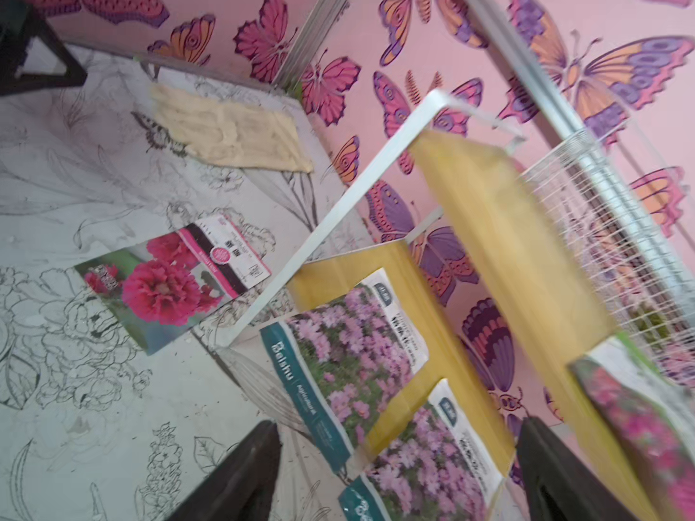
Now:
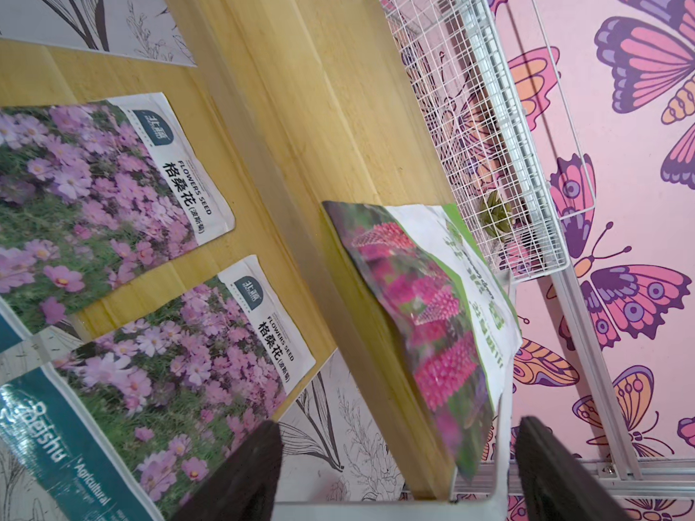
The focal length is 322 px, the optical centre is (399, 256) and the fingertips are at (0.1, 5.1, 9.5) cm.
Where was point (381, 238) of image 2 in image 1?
[601, 383]
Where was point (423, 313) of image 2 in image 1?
[653, 444]
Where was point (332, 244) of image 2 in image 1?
[579, 396]
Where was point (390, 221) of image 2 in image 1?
[598, 366]
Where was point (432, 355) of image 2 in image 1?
[674, 481]
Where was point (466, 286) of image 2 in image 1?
[670, 415]
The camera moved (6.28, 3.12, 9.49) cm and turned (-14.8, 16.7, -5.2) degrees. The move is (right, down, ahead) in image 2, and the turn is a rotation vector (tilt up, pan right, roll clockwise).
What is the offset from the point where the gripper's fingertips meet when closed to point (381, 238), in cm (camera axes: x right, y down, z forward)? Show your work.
Match in image 1: (601, 383)
Lens distortion: small
Without the rotation = (601, 383) rotated by (14.8, -16.7, 5.2) degrees = (473, 295)
Disparity in x = 473 - 381 = 92 px
Pixels from centre = 473 - 399 = 74 px
Depth = (focal length * move right - pixels from centre * move ahead) / disparity = (322 * 6.28 - 74 * 9.49) / 92 = (2022.16 - 702.26) / 92 = 1319.9 / 92 = 14.3 cm
Right of the camera = (x - centre x) * depth / focal length = (381 - 399) * 14.3 / 322 = -0.8 cm
Down from the camera = (y - centre y) * depth / focal length = (238 - 256) * 14.3 / 322 = -0.8 cm
Offset = (right, down, depth) - fingertips = (-0.8, -0.8, 14.3) - (0.1, 5.1, 9.5) = (-0.9, -5.9, 4.8) cm
Between the fingers? no
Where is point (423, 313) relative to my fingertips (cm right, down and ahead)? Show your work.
Match in image 1: (653, 444)
Lens distortion: small
Without the rotation = (653, 444) rotated by (14.8, -16.7, 5.2) degrees = (500, 340)
Disparity in x = 500 - 423 = 77 px
Pixels from centre = 500 - 399 = 101 px
Depth = (focal length * move right - pixels from centre * move ahead) / disparity = (322 * 6.28 - 101 * 9.49) / 77 = (2022.16 - 958.49) / 77 = 1063.67 / 77 = 13.8 cm
Right of the camera = (x - centre x) * depth / focal length = (423 - 399) * 13.8 / 322 = 1.0 cm
Down from the camera = (y - centre y) * depth / focal length = (313 - 256) * 13.8 / 322 = 2.4 cm
Offset = (right, down, depth) - fingertips = (1.0, 2.4, 13.8) - (0.1, 5.1, 9.5) = (0.9, -2.7, 4.3) cm
Between the fingers? no
